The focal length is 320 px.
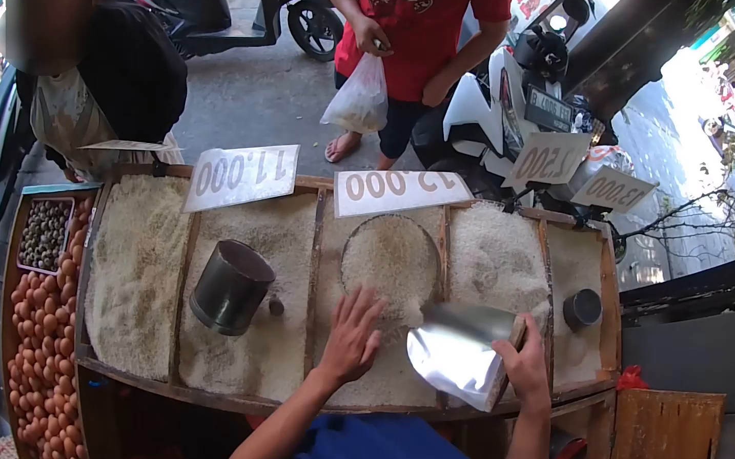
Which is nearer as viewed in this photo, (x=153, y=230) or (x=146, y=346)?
(x=146, y=346)

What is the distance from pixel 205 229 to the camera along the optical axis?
26.53 inches

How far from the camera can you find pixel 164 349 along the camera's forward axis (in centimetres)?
54.1

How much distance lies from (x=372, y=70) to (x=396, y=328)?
64.6 cm

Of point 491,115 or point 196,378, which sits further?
point 491,115

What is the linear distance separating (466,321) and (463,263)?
237 mm

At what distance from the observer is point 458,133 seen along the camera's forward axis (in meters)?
1.20

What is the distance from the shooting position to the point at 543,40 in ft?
2.58

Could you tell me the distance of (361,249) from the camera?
56.3cm

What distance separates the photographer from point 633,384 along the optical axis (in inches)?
21.93

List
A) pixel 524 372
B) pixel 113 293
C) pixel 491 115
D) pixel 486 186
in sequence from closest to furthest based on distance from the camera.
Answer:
pixel 524 372, pixel 113 293, pixel 491 115, pixel 486 186

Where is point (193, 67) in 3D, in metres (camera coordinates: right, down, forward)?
(-1.214, -1.116, 1.720)

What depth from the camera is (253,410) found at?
1.712 ft

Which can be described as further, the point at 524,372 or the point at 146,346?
the point at 146,346

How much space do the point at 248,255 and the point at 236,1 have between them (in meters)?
2.55

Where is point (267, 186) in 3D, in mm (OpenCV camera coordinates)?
(-165, -71, 497)

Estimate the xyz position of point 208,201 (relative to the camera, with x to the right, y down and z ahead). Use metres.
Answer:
(-0.276, -0.049, 0.494)

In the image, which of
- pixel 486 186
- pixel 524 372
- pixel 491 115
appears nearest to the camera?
pixel 524 372

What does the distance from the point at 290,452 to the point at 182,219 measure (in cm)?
53.5

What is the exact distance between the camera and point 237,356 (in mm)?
606

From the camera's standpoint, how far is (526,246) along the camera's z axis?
2.316ft

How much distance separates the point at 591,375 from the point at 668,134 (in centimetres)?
416.7

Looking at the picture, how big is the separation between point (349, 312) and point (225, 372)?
343mm
